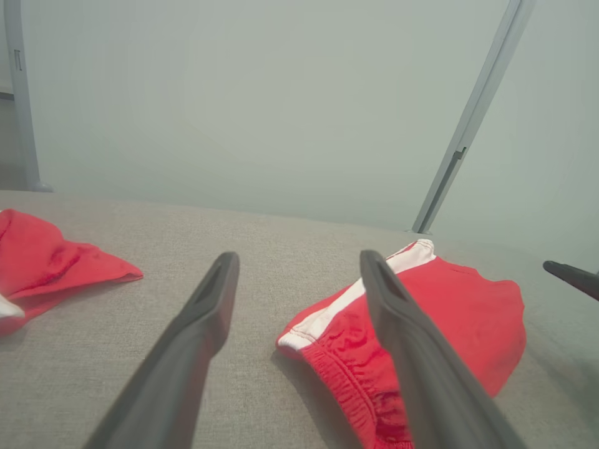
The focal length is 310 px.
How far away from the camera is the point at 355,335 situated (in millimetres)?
216

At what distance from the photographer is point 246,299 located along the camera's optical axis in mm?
276

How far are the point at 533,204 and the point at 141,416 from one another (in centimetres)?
119.0

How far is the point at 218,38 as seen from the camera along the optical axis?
60.3cm

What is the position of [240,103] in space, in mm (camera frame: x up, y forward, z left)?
(258, 666, 125)

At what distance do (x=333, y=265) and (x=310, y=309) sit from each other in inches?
4.74

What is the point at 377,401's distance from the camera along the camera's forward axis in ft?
0.580

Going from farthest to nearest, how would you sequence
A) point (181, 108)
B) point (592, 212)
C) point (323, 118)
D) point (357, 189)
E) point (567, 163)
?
1. point (592, 212)
2. point (567, 163)
3. point (357, 189)
4. point (323, 118)
5. point (181, 108)

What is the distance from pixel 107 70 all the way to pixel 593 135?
4.139 ft

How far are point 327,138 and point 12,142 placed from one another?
170.8cm

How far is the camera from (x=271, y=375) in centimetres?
21.4

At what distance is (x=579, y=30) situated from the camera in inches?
27.92

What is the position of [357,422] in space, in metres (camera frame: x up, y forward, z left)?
(-0.115, 0.172, -0.034)

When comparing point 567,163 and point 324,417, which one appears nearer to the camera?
point 324,417

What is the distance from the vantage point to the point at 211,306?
78 mm

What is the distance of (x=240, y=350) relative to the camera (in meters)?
0.226

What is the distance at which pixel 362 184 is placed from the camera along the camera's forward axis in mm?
813

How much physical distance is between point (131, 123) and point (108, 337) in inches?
22.10

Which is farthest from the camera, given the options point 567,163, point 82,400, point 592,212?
point 592,212

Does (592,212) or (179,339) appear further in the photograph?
(592,212)

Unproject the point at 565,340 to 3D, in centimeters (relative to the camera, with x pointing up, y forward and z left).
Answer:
(-13.4, 33.6, -30.9)

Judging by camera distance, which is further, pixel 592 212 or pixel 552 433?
pixel 592 212

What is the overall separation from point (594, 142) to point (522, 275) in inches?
28.80
